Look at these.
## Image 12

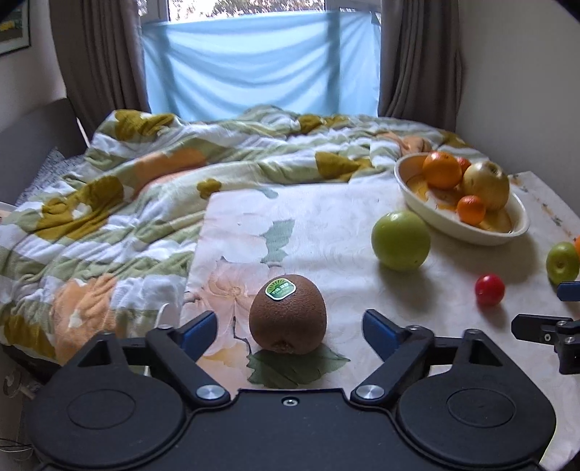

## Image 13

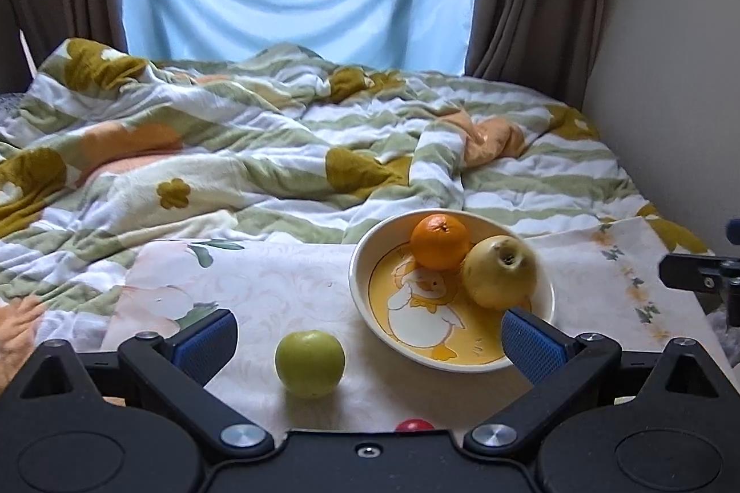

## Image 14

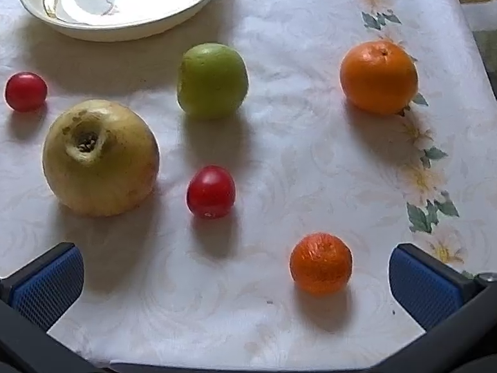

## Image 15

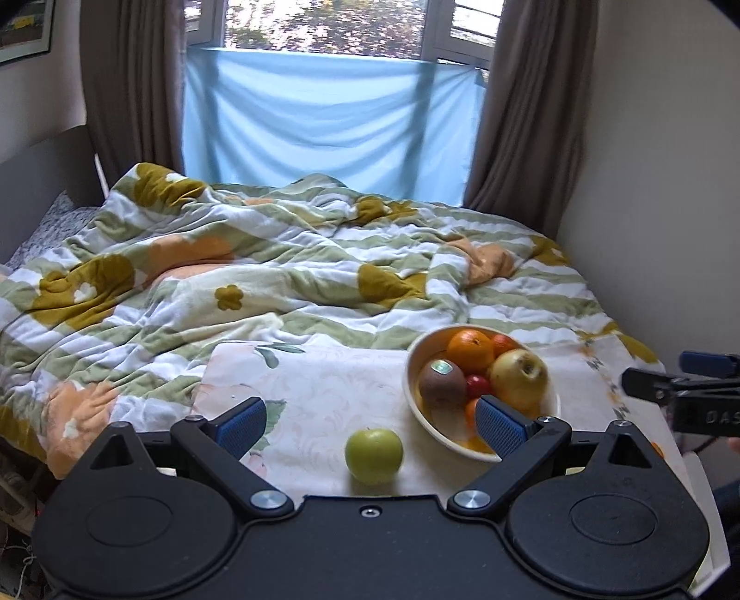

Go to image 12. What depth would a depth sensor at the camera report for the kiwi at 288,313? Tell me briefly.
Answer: About 16.5 centimetres.
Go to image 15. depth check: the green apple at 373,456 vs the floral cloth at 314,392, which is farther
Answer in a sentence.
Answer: It would be the floral cloth.
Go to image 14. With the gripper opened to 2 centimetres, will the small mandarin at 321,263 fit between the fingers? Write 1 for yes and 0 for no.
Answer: 0
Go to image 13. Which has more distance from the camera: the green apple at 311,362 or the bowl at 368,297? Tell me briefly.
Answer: Probably the bowl.
